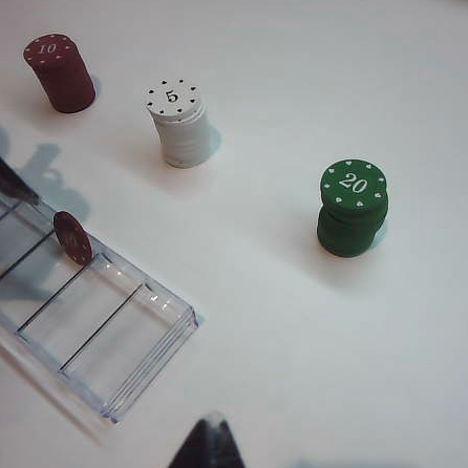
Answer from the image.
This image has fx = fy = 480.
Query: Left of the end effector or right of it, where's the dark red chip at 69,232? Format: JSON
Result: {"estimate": "left"}
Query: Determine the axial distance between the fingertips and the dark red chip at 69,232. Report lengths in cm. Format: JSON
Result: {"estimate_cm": 20.3}
